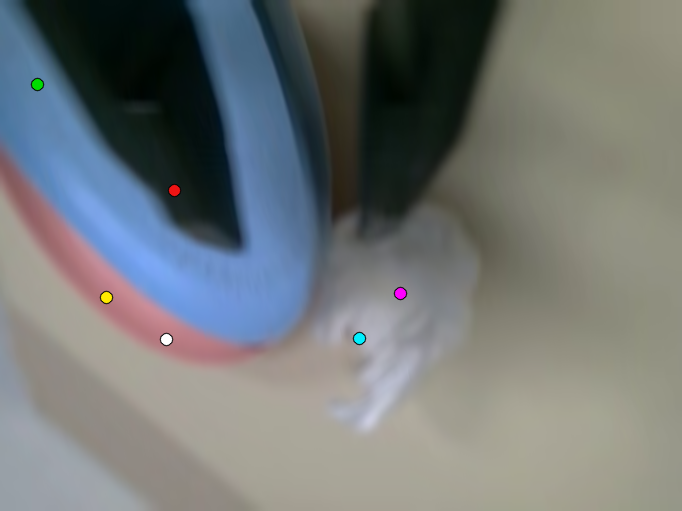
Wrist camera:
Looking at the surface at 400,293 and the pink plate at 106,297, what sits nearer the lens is the surface at 400,293.
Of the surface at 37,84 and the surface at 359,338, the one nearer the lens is the surface at 359,338.
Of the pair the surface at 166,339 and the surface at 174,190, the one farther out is the surface at 166,339.
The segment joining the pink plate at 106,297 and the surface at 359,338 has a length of 18 cm.
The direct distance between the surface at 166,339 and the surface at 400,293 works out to 16 cm.
